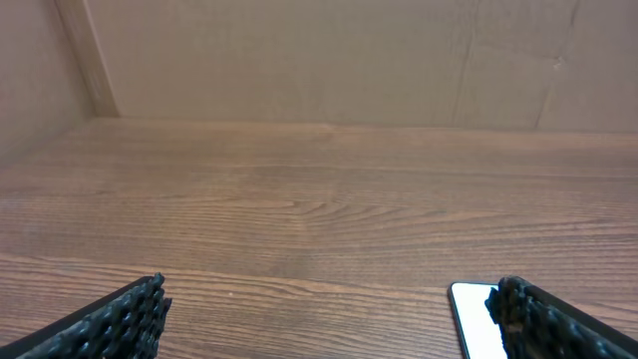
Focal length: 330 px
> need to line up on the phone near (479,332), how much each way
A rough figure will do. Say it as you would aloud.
right: thirteen centimetres and down: fifteen centimetres
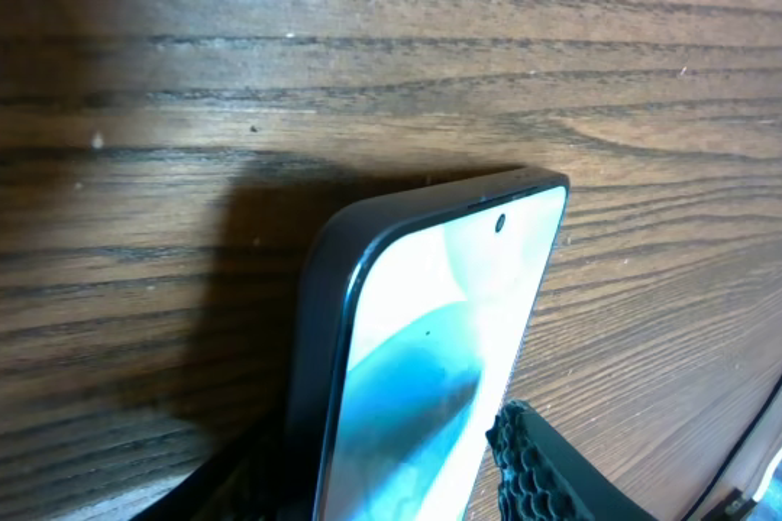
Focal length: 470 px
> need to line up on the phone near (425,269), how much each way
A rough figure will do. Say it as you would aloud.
right: one centimetre and up: four centimetres
